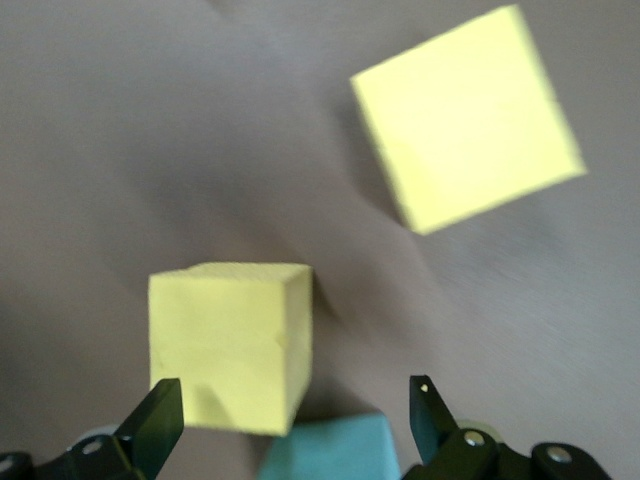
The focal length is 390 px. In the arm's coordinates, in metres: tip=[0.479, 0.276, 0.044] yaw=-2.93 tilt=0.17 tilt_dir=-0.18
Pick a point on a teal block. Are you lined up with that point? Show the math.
Teal block: at (329, 449)
Spot straight below the gripper: (296, 382)
Error right in the picture ≈ 0.010 m
Error up in the picture ≈ -0.042 m
Picture right, in the arm's axes = (cos(yaw), sin(yaw)) = (cos(-2.93), sin(-2.93)) = (-0.978, -0.210)
Picture up, in the arm's axes = (-sin(yaw), cos(yaw)) = (0.210, -0.978)
Move = error right × picture right + error up × picture up = 0.010 × (-0.978, -0.210) + (-0.042) × (0.210, -0.978) = (-0.019, 0.039) m
Target = tip + move = (0.479, 0.276) + (-0.019, 0.039) = (0.460, 0.315) m
Length of the move = √((-0.019)² + 0.039²) = 0.043 m
Lined up (within 0.02 m)? 0.043 ≥ 0.02, so no
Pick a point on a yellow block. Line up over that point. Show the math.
Yellow block: at (232, 346)
Spot straight below the gripper: (296, 382)
Error right in the picture ≈ -0.021 m
Error up in the picture ≈ 0.020 m
Picture right, in the arm's axes = (cos(yaw), sin(yaw)) = (cos(-2.93), sin(-2.93)) = (-0.978, -0.210)
Picture up, in the arm's axes = (-sin(yaw), cos(yaw)) = (0.210, -0.978)
Move = error right × picture right + error up × picture up = -0.021 × (-0.978, -0.210) + 0.020 × (0.210, -0.978) = (0.025, -0.015) m
Target = tip + move = (0.479, 0.276) + (0.025, -0.015) = (0.504, 0.261) m
Length of the move = √(0.025² + (-0.015)²) = 0.029 m
Lined up before the move (within 0.02 m)? 0.029 ≥ 0.02, so no
